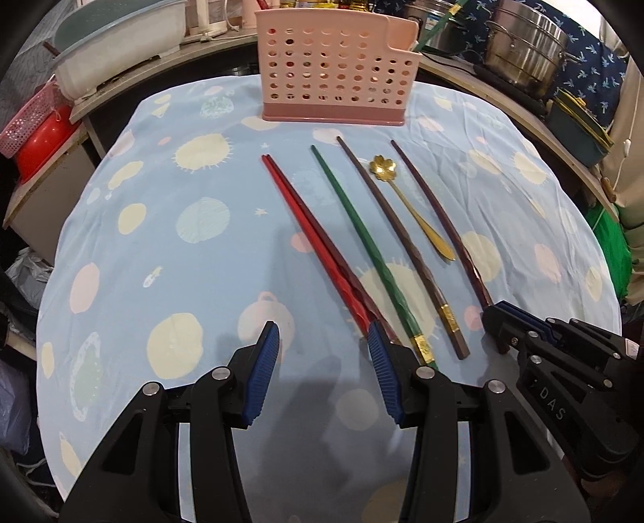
the depth at point x=128, y=136? (in cm) Answer: 24.8
What's the distance to point x=169, y=346 from the camera position? (in cm) Answer: 13.1
Straight-line distance, point x=361, y=186 to point x=332, y=427? (in cm) Answer: 18.7
Could you check which is nearer to the camera, point x=361, y=186 or point x=332, y=427? Answer: point x=332, y=427
